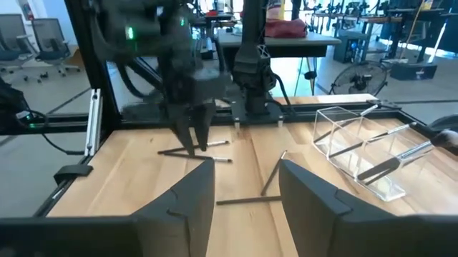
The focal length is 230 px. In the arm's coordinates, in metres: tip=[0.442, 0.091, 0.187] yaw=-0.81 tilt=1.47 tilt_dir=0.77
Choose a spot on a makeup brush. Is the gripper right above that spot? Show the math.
Makeup brush: pixel (446, 139)
Where the gripper would land: below the image
Gap right in the image ≈ 0.268 m
Gap up in the image ≈ 0.170 m
Image right, in the arm's axes = (cos(yaw), sin(yaw)) = (cos(-0.81), sin(-0.81)) = (0.689, -0.724)
Image up, in the arm's axes = (-sin(yaw), cos(yaw)) = (0.724, 0.689)
Move = gap right × image right + gap up × image up = 0.268 × (0.689, -0.724) + 0.170 × (0.724, 0.689) = (0.308, -0.077) m
New position = tip + move = (0.442, 0.091) + (0.308, -0.077) = (0.750, 0.014) m
Length of the move = √(0.308² + (-0.077)²) = 0.317 m
Lined up (within 0.02 m)? 0.317 ≥ 0.02, so no
